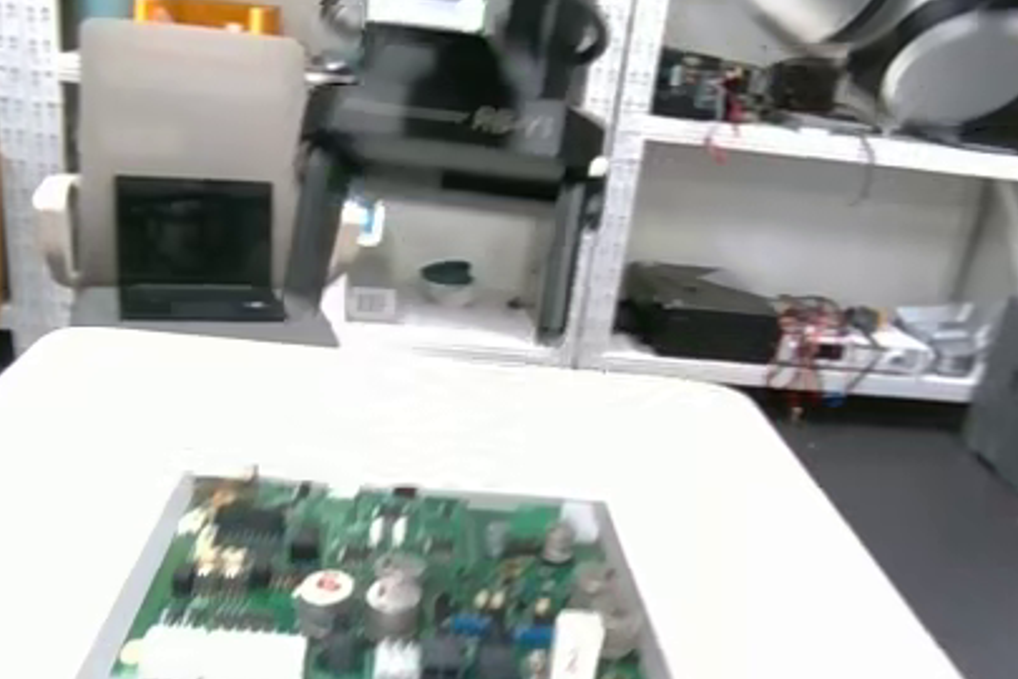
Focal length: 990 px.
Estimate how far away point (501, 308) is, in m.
3.03
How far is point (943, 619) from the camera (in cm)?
210.2
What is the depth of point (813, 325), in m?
2.85
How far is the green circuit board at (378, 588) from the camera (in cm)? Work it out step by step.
Real size ≈ 15.8 cm
Opposite edges: (155, 574), (584, 602)
Apparent size = √((584 - 155)² + (602 - 574)²) = 430 px
Distance from the camera = focal length × real size / apparent size = 990 × 15.8 / 430 = 36.4 cm
